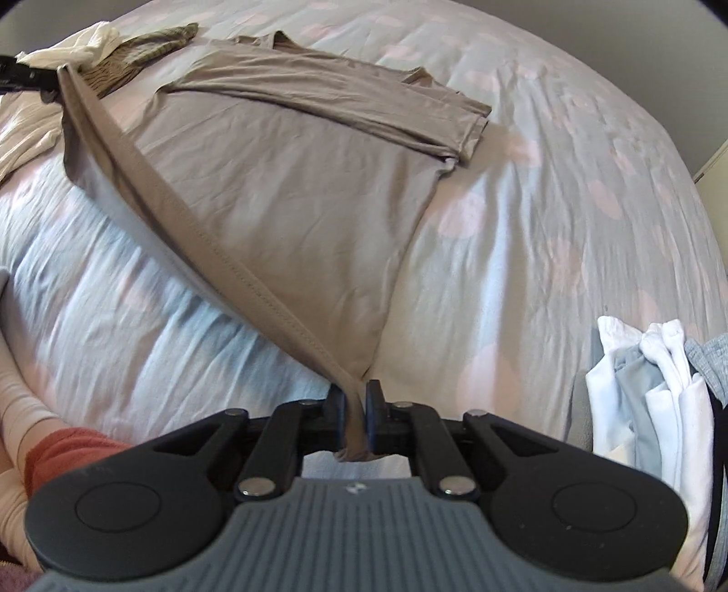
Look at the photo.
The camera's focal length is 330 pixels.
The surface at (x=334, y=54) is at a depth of 16.0 inches.
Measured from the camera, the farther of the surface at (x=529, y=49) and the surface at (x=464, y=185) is the surface at (x=529, y=49).
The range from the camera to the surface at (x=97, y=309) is 8.9 inches.
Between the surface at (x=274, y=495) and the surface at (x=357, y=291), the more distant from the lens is the surface at (x=357, y=291).
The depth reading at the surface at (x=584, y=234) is 13.0 inches.
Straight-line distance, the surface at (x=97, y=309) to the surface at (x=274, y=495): 10.6 inches.
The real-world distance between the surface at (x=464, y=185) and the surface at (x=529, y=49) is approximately 27.4 inches.
